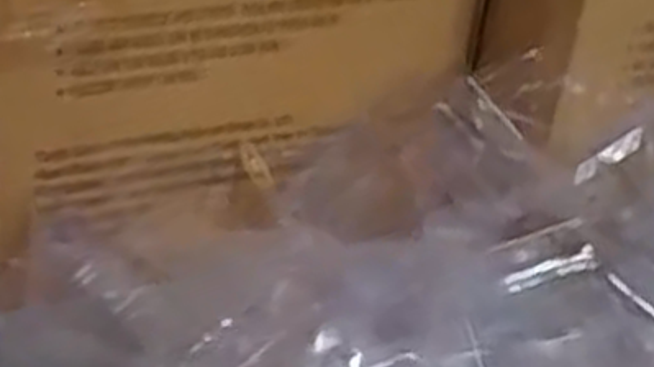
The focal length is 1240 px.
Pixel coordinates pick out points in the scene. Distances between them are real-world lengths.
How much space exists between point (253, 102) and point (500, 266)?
0.507 feet

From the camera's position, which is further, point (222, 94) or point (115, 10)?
point (222, 94)

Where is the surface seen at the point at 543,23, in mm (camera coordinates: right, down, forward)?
(113, -84, 657)

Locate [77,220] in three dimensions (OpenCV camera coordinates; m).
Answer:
(-0.127, 0.019, 0.631)

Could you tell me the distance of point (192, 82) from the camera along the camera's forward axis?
2.069 ft

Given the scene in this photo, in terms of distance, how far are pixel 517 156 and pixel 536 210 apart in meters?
0.072

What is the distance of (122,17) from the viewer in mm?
589

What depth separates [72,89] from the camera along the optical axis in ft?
1.955

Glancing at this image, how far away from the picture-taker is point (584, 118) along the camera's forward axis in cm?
68.8

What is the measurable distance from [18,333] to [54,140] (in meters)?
0.097

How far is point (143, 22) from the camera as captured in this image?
0.597 metres

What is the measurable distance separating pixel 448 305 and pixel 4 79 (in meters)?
0.240

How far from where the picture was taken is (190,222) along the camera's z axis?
2.185 ft

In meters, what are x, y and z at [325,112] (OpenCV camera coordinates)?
(-0.001, -0.039, 0.676)

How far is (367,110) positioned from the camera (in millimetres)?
687

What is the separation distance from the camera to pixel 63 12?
1.866 ft

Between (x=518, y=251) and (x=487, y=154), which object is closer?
(x=518, y=251)

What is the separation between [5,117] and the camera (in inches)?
23.03

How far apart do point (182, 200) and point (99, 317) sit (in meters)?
0.085

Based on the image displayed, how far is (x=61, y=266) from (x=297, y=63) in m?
0.162
